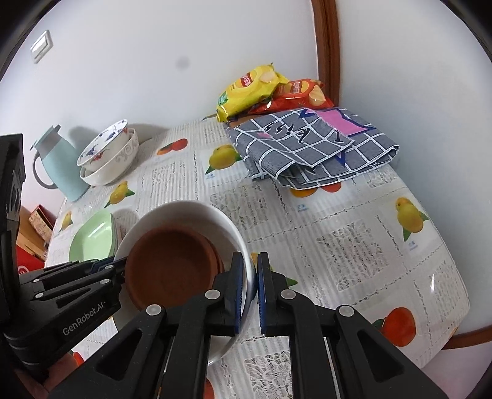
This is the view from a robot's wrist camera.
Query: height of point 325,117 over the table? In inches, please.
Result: Its height is 1.6 inches.
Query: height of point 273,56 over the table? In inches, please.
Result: Its height is 5.0 inches.
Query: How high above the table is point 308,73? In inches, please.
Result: It's 2.2 inches up.
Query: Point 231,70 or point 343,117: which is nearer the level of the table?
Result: It's point 343,117.
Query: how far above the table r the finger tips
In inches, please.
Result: The drop is 3.7 inches.
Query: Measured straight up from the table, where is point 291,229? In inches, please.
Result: It's 0.0 inches up.
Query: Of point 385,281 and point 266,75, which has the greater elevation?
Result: Point 266,75 is higher.
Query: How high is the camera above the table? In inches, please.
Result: The camera is at 8.6 inches.
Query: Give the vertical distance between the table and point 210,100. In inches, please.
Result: Its height is 1.3 inches.
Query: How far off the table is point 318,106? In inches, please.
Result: It's 1.6 inches up.
